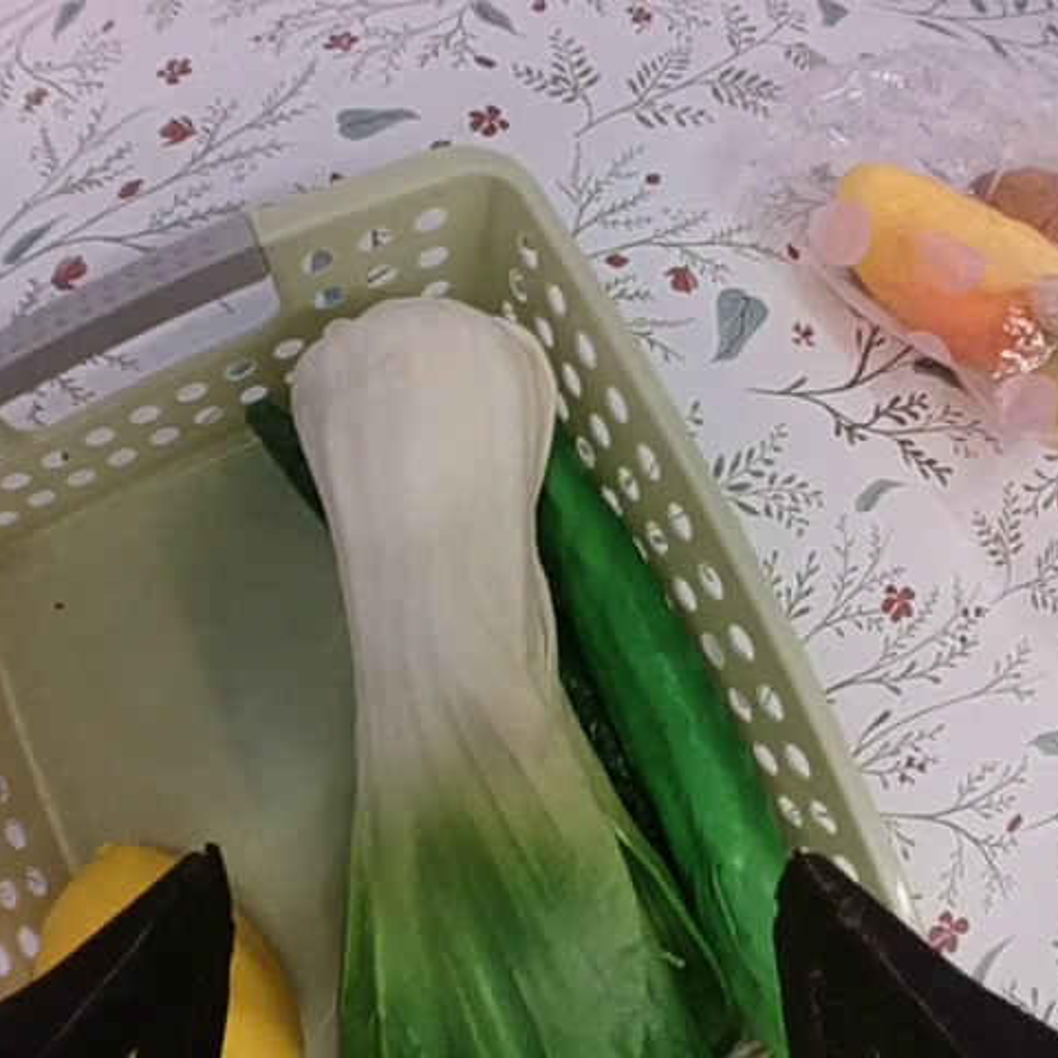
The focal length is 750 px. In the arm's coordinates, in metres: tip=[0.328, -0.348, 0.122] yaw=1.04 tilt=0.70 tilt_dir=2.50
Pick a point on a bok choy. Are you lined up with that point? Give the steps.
Bok choy: pixel (444, 728)
Where the gripper would land, going straight down: (482, 841)
Error right in the image ≈ -0.007 m
Error up in the image ≈ 0.022 m
Image right, in the arm's axes = (cos(yaw), sin(yaw)) = (cos(1.04), sin(1.04)) = (0.506, 0.862)
Image up, in the arm's axes = (-sin(yaw), cos(yaw)) = (-0.862, 0.506)
Move = error right × image right + error up × image up = -0.007 × (0.506, 0.862) + 0.022 × (-0.862, 0.506) = (-0.023, 0.005) m
Goal = tip + move = (0.328, -0.348) + (-0.023, 0.005) = (0.305, -0.343) m
Length of the move = √((-0.023)² + 0.005²) = 0.024 m
Lined up (within 0.02 m)? 0.024 ≥ 0.02, so no
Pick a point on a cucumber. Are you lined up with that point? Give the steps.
Cucumber: pixel (668, 717)
Where the gripper would land, going straight down: (482, 841)
Error right in the image ≈ 0.045 m
Error up in the image ≈ 0.024 m
Image right, in the arm's axes = (cos(yaw), sin(yaw)) = (cos(1.04), sin(1.04)) = (0.506, 0.862)
Image up, in the arm's axes = (-sin(yaw), cos(yaw)) = (-0.862, 0.506)
Move = error right × image right + error up × image up = 0.045 × (0.506, 0.862) + 0.024 × (-0.862, 0.506) = (0.002, 0.051) m
Goal = tip + move = (0.328, -0.348) + (0.002, 0.051) = (0.330, -0.297) m
Length of the move = √(0.002² + 0.051²) = 0.051 m
Lined up (within 0.02 m)? 0.051 ≥ 0.02, so no
